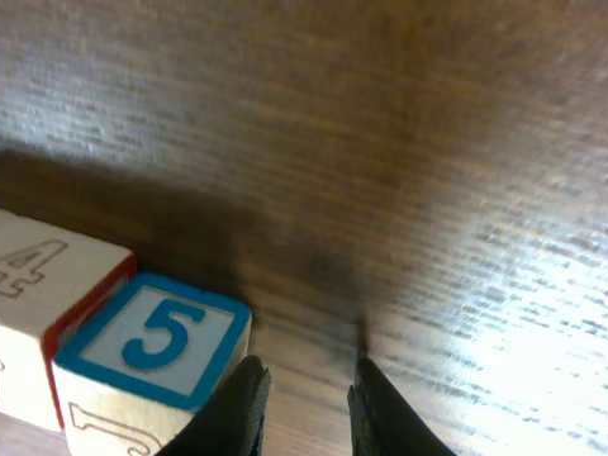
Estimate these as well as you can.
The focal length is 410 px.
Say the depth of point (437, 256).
Along the camera's viewing axis, point (437, 256) is 80 millimeters out.
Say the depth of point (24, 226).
Along the camera's viewing axis, point (24, 226) is 97 millimeters out.
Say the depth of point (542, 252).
Along the camera's viewing axis, point (542, 252) is 75 millimeters out.
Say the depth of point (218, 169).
Along the camera's viewing axis, point (218, 169) is 82 millimeters out.
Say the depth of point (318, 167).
Along the camera's viewing axis, point (318, 167) is 77 millimeters out.
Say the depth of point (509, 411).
Along the camera's viewing axis, point (509, 411) is 95 millimeters out.
